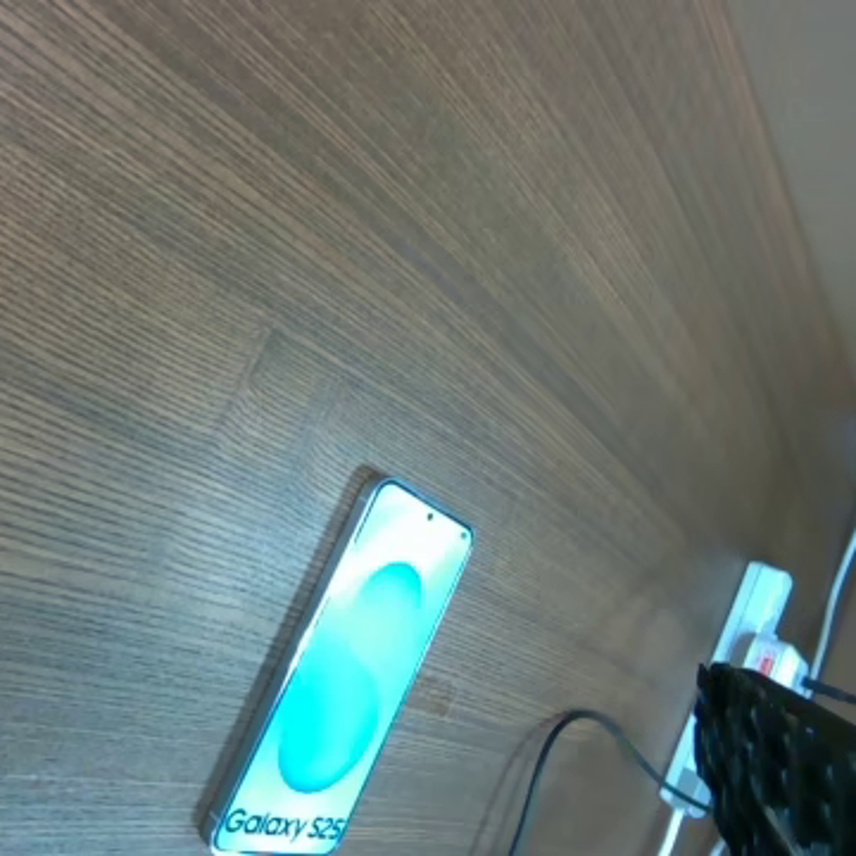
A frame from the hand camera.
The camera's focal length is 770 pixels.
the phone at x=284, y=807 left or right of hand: Left
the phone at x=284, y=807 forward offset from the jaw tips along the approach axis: 12.3 cm
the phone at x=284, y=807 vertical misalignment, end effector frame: Down 17.9 cm
